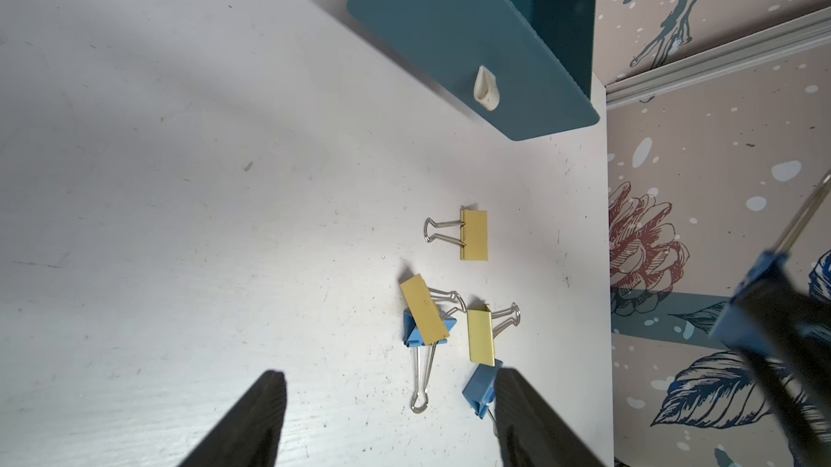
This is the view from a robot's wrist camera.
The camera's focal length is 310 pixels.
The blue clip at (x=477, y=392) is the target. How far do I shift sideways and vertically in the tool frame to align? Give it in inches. Right 3.4 inches; down 8.0 inches.
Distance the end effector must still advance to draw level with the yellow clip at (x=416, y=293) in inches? 5.5 inches.
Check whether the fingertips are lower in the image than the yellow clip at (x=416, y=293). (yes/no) Yes.
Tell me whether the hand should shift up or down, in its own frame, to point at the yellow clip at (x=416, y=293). Down.
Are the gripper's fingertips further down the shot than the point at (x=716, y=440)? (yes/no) No.
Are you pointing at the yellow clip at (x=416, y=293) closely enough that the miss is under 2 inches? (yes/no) No.
